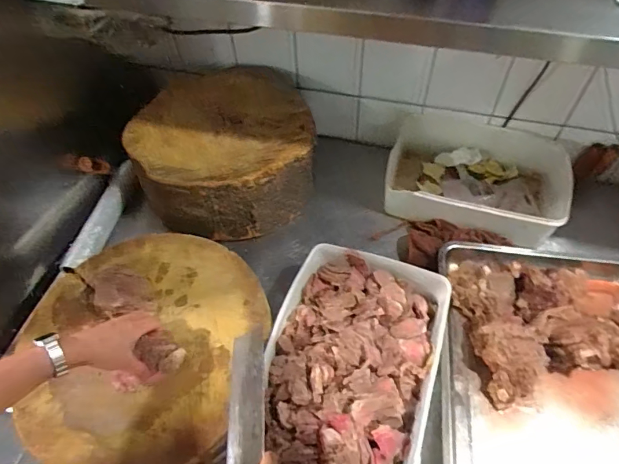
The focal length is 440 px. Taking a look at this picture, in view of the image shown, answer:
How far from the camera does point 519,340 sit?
2.417ft

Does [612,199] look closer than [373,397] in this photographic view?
No

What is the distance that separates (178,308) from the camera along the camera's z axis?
0.760m

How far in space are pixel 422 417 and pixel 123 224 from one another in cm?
69.6

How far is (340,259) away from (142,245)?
0.374 meters

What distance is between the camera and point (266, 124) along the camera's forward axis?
35.57 inches

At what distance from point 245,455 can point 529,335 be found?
50.3cm

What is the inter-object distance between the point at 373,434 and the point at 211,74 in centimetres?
84.5

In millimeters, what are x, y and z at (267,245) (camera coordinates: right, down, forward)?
(-90, 29, 958)

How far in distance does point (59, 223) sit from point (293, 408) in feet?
2.073

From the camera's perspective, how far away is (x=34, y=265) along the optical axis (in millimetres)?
885

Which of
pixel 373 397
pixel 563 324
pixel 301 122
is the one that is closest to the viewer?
pixel 373 397

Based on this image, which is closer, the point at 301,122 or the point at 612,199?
the point at 301,122

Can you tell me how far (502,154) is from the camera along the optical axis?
1.021 m

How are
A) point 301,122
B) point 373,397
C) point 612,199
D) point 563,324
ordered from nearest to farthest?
point 373,397
point 563,324
point 301,122
point 612,199

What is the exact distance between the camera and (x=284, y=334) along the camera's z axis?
2.383 ft

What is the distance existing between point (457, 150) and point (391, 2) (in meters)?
0.463

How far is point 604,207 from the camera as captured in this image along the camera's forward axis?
3.480ft

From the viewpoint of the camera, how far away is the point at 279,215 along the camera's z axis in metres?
0.944

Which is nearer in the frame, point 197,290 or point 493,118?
point 197,290

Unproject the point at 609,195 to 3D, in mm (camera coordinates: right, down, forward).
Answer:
(704, -85, 1037)

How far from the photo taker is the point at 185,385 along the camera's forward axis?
684mm

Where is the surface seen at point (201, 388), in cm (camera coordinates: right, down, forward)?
(-16.7, 24.1, 68.0)
